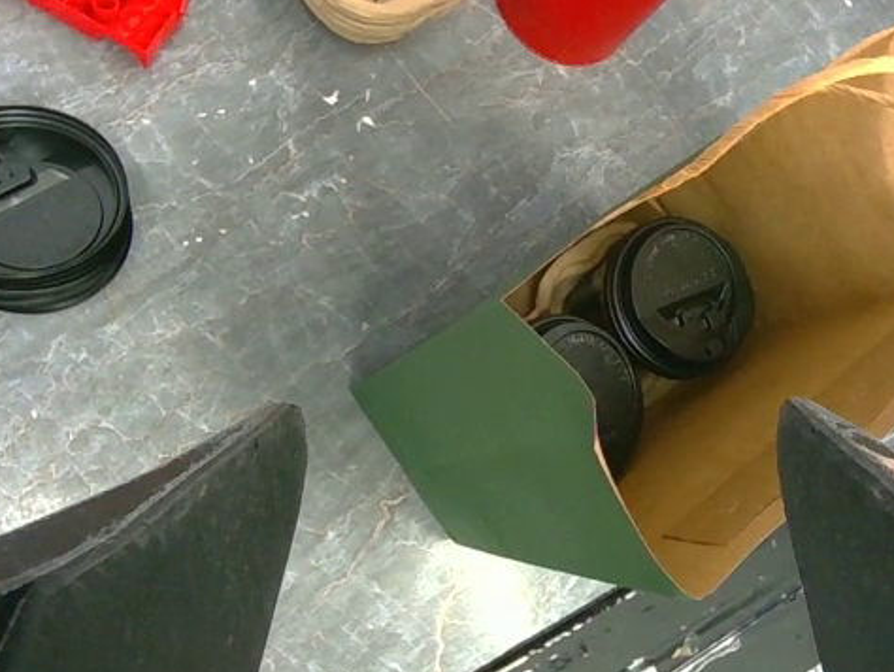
Does the black lid at column 10, row 185 lie on the left-hand or right-hand side of the gripper?
left
I need to line up with the bag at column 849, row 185. How far sideways, in cm?
right: 14.2 cm
how far forward must the claw go to be level with the bag
Measure in cm.
20.4 cm
